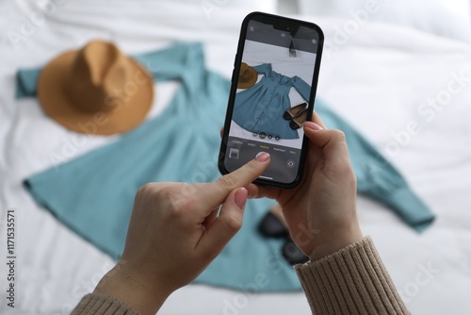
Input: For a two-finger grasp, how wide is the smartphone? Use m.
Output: 0.070
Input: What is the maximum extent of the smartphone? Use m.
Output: 0.143
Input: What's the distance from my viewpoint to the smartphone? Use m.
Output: 0.649
